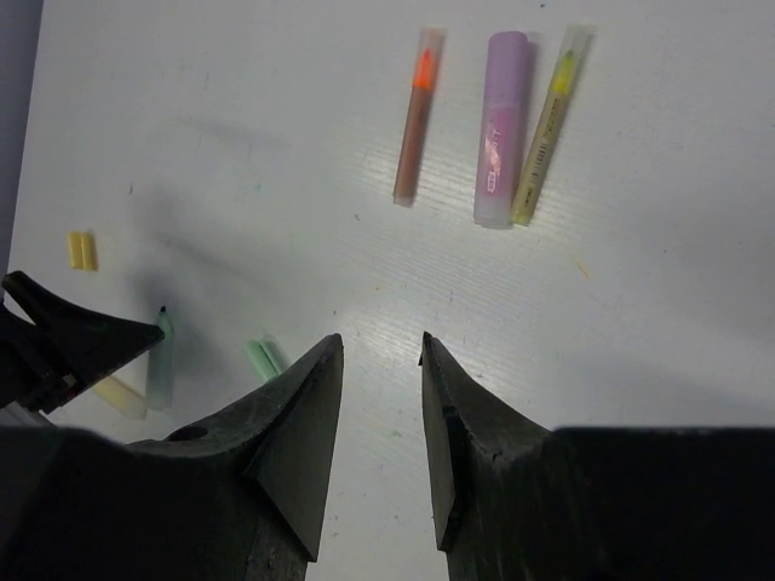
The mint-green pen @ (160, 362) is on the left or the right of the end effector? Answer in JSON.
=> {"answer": "left"}
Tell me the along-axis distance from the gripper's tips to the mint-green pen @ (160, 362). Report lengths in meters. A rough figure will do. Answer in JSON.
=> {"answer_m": 0.16}
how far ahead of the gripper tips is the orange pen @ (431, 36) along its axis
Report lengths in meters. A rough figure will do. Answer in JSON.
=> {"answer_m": 0.26}
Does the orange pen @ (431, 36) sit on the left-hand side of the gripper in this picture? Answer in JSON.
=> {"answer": false}
